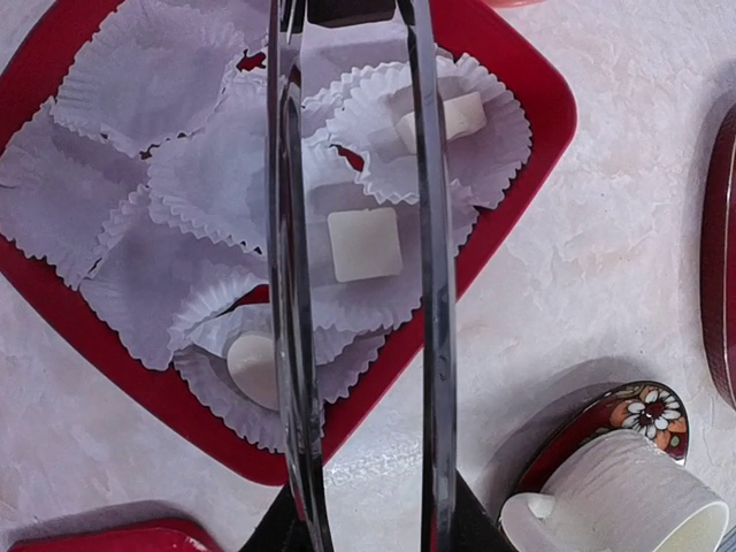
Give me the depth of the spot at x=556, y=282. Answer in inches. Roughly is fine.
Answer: 8 in
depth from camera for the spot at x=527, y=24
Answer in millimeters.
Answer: 179 mm
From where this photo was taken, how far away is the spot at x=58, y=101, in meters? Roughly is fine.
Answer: 0.13 m
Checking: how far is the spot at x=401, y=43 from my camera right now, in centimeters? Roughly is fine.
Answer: 15 cm
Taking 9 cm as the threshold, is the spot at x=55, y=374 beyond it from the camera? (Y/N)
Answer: Y
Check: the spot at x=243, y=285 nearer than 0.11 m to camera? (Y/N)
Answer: N
